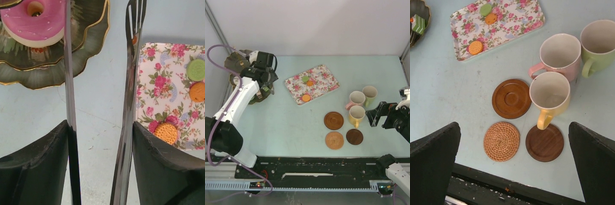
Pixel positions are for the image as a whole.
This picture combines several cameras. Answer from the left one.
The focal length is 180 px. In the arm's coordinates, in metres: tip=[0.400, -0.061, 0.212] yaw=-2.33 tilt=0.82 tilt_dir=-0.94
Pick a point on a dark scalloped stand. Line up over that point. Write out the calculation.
Dark scalloped stand: pixel (50, 72)
Spot straight below the gripper: (82, 104)
Error right in the image ≈ -0.055 m
Error up in the image ≈ 0.057 m
Image right, in the arm's axes = (cos(yaw), sin(yaw)) = (cos(-2.33), sin(-2.33)) = (-0.688, -0.725)
Image up, in the arm's axes = (-sin(yaw), cos(yaw)) = (0.725, -0.688)
Move = error right × image right + error up × image up = -0.055 × (-0.688, -0.725) + 0.057 × (0.725, -0.688) = (0.079, 0.001) m
New position = tip + move = (0.400, -0.061) + (0.079, 0.001) = (0.479, -0.060) m
Length of the move = √(0.079² + 0.001²) = 0.079 m
Lined up to begin with (within 0.02 m)? 0.079 ≥ 0.02, so no
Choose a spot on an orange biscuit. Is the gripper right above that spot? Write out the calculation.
Orange biscuit: pixel (165, 133)
Spot straight below the gripper: (82, 104)
Error right in the image ≈ 0.165 m
Error up in the image ≈ -0.061 m
Image right, in the arm's axes = (cos(yaw), sin(yaw)) = (cos(-2.33), sin(-2.33)) = (-0.688, -0.725)
Image up, in the arm's axes = (-sin(yaw), cos(yaw)) = (0.725, -0.688)
Move = error right × image right + error up × image up = 0.165 × (-0.688, -0.725) + (-0.061) × (0.725, -0.688) = (-0.158, -0.078) m
New position = tip + move = (0.400, -0.061) + (-0.158, -0.078) = (0.242, -0.139) m
Length of the move = √((-0.158)² + (-0.078)²) = 0.176 m
Lined up (within 0.02 m)? 0.176 ≥ 0.02, so no
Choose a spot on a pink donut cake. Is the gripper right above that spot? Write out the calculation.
Pink donut cake: pixel (34, 19)
Spot straight below the gripper: (82, 104)
Error right in the image ≈ -0.058 m
Error up in the image ≈ 0.097 m
Image right, in the arm's axes = (cos(yaw), sin(yaw)) = (cos(-2.33), sin(-2.33)) = (-0.688, -0.725)
Image up, in the arm's axes = (-sin(yaw), cos(yaw)) = (0.725, -0.688)
Move = error right × image right + error up × image up = -0.058 × (-0.688, -0.725) + 0.097 × (0.725, -0.688) = (0.110, -0.025) m
New position = tip + move = (0.400, -0.061) + (0.110, -0.025) = (0.510, -0.086) m
Length of the move = √(0.110² + (-0.025)²) = 0.113 m
Lined up (within 0.02 m)? 0.113 ≥ 0.02, so no
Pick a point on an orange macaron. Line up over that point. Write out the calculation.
Orange macaron: pixel (199, 91)
Spot straight below the gripper: (82, 104)
Error right in the image ≈ 0.240 m
Error up in the image ≈ 0.023 m
Image right, in the arm's axes = (cos(yaw), sin(yaw)) = (cos(-2.33), sin(-2.33)) = (-0.688, -0.725)
Image up, in the arm's axes = (-sin(yaw), cos(yaw)) = (0.725, -0.688)
Move = error right × image right + error up × image up = 0.240 × (-0.688, -0.725) + 0.023 × (0.725, -0.688) = (-0.148, -0.190) m
New position = tip + move = (0.400, -0.061) + (-0.148, -0.190) = (0.252, -0.251) m
Length of the move = √((-0.148)² + (-0.190)²) = 0.241 m
Lined up to begin with (within 0.02 m)? 0.241 ≥ 0.02, so no
